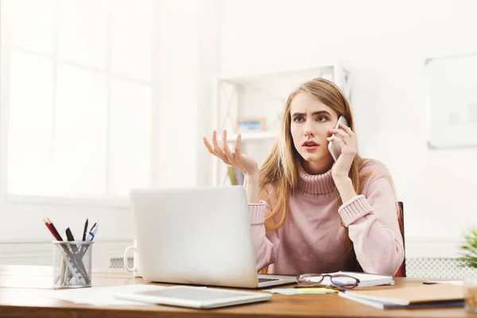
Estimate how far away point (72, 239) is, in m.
1.221
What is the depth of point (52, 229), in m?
1.253
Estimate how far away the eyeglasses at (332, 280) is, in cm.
112.4
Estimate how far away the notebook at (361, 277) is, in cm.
115.8
